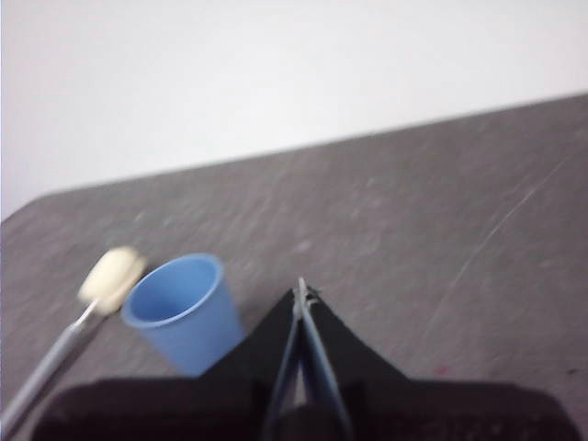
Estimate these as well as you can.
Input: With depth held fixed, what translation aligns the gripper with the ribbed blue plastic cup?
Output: left: 9.2 centimeters, down: 11.9 centimeters
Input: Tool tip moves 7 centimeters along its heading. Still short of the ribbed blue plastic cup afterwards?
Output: yes
